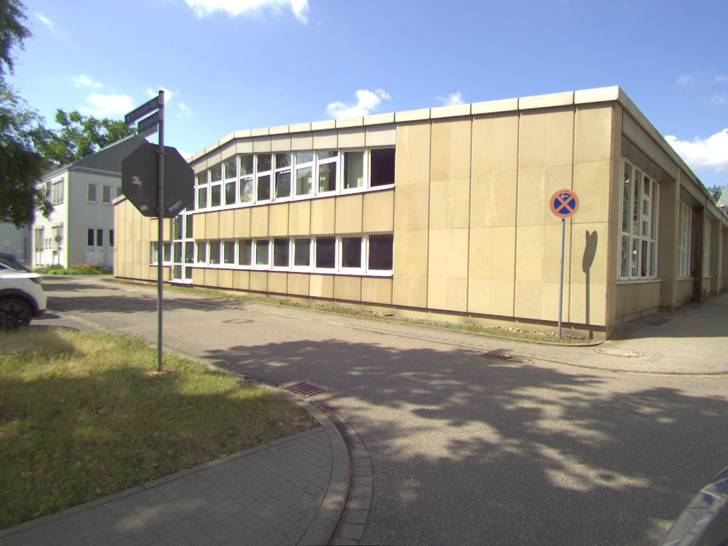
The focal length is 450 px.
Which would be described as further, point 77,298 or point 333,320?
point 77,298

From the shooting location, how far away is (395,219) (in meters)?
13.1

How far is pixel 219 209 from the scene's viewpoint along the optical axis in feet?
64.4

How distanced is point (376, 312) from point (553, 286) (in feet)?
16.6

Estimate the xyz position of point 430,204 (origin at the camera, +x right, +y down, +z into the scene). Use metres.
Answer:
(1.78, -1.79, 12.28)

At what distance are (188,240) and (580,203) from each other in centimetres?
1812

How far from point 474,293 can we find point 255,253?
9.87 m

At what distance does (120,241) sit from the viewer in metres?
27.5

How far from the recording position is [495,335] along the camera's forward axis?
9760 mm

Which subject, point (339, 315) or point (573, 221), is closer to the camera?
point (573, 221)

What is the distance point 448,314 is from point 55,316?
1019 cm

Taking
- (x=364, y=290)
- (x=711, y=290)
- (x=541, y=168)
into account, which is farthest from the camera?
(x=711, y=290)

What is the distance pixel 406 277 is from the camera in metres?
12.8

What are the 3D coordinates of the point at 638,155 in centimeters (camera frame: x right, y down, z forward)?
(750, -309, 1255)

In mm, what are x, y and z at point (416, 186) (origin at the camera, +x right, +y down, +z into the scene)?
(1440, -2309, 12574)

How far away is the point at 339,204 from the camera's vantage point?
48.0ft

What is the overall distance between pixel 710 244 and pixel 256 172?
25.0 meters

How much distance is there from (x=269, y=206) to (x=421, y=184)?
707 cm

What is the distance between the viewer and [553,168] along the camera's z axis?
398 inches

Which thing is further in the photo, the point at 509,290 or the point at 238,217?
the point at 238,217

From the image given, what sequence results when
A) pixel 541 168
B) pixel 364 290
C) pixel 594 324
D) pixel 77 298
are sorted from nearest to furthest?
1. pixel 594 324
2. pixel 541 168
3. pixel 364 290
4. pixel 77 298

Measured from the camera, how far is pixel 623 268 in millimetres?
11774

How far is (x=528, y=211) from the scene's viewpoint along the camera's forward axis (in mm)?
10489
